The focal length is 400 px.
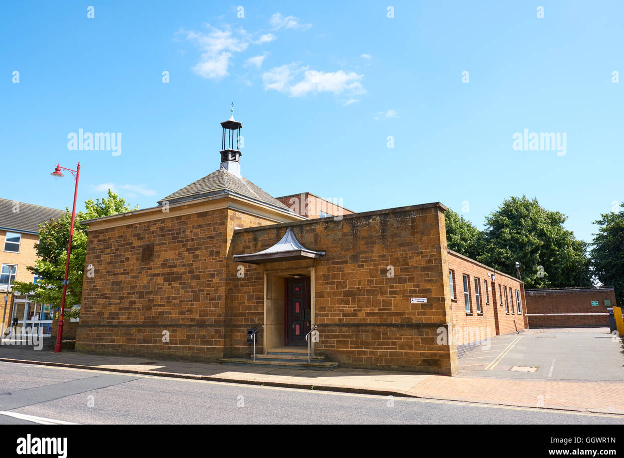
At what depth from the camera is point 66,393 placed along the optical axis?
880 cm

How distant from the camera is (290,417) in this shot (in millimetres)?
6446

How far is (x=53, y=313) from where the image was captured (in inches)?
1301

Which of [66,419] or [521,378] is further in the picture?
[521,378]

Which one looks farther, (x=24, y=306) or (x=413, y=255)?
(x=24, y=306)

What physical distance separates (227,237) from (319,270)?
373cm

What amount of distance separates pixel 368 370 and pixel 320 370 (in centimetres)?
140

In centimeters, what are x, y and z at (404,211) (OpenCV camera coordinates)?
(279, -52, 1217)

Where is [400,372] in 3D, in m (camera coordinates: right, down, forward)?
(2.50, 4.06, 11.37)

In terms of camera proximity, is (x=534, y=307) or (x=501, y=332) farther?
(x=534, y=307)

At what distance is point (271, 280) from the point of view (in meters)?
14.4

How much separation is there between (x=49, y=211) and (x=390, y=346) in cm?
4476

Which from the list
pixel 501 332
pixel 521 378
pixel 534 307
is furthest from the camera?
pixel 534 307

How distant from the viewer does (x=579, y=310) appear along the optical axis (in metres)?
35.2

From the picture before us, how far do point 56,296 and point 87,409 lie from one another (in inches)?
731

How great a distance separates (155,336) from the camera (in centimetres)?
1562

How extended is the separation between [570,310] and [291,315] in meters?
31.4

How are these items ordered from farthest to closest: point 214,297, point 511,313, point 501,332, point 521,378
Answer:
point 511,313 > point 501,332 > point 214,297 > point 521,378

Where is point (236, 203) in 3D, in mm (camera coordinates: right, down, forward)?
(-2846, -951, 15269)

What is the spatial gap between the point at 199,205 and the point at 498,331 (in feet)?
61.5

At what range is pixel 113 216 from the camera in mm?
17563

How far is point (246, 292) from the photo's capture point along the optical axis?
47.3 feet

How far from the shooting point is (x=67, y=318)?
2486cm
